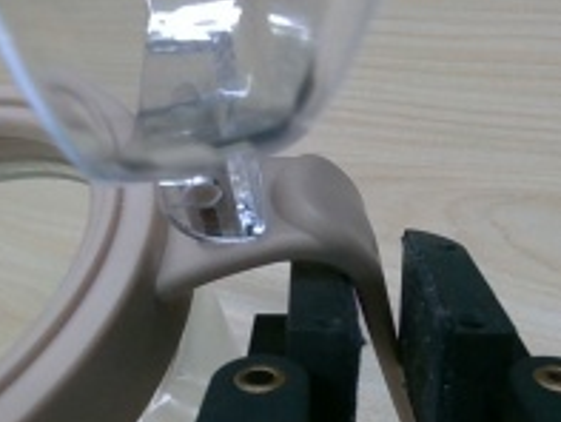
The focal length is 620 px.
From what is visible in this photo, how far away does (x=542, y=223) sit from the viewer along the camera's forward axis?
0.603 feet

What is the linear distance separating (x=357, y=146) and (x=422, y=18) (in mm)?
90

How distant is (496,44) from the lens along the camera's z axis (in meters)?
0.253

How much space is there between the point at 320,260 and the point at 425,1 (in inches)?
9.70

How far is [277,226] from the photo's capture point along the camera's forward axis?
7.0 cm

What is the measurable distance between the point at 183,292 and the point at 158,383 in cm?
1.2

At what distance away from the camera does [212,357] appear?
0.173 metres

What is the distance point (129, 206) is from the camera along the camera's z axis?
71mm

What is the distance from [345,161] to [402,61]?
2.49 inches

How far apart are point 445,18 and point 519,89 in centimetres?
6.1

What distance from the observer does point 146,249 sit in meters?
0.066

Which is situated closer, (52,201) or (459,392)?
(459,392)

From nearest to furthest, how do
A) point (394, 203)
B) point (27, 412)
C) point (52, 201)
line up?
point (27, 412) → point (394, 203) → point (52, 201)

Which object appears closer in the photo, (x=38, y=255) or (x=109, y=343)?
(x=109, y=343)

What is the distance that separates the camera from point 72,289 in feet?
0.203

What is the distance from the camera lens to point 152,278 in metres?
0.066

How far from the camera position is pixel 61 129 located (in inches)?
3.25

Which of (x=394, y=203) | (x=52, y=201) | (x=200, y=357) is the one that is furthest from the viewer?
(x=52, y=201)

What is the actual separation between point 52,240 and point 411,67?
0.502 ft

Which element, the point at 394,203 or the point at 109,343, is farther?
the point at 394,203

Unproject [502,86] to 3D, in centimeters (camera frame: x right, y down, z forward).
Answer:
(8.5, -4.7, 23.3)

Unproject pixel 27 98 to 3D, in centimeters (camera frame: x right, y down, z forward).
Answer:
(-3.6, -1.6, 9.1)

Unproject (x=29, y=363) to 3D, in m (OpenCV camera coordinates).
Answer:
(-0.023, 0.014, 0.057)
